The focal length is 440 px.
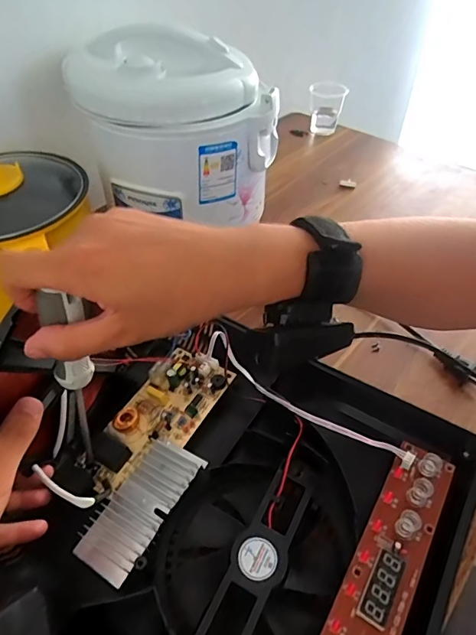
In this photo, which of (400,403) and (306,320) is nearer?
(306,320)

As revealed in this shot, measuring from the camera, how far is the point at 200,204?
490 mm

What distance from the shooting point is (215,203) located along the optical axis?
49.4 cm

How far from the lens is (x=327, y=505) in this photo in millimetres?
327

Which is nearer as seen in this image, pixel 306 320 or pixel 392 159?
pixel 306 320

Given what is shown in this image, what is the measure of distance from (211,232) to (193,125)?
25.0 centimetres

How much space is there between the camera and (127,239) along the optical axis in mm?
228

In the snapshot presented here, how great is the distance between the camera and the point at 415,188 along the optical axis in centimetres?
70.9

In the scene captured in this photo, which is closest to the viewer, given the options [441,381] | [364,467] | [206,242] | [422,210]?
[206,242]

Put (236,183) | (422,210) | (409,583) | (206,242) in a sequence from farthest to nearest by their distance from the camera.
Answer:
(422,210)
(236,183)
(409,583)
(206,242)

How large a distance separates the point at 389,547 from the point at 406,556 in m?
0.011

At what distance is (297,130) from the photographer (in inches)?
34.48

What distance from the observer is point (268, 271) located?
0.238m

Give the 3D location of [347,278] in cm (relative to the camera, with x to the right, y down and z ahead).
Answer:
(6.4, -2.3, 25.6)

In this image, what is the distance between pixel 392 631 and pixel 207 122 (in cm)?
44.7

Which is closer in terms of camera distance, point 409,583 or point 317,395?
point 409,583

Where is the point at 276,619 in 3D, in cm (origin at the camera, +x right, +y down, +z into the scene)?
(2.4, 18.8, 27.3)

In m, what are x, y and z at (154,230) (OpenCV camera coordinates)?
(-0.045, -0.047, 0.237)

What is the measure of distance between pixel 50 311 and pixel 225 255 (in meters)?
0.103

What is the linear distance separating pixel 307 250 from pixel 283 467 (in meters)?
0.170

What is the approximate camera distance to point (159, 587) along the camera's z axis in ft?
0.987

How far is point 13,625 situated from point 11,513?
0.354 feet

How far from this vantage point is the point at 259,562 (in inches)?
11.18
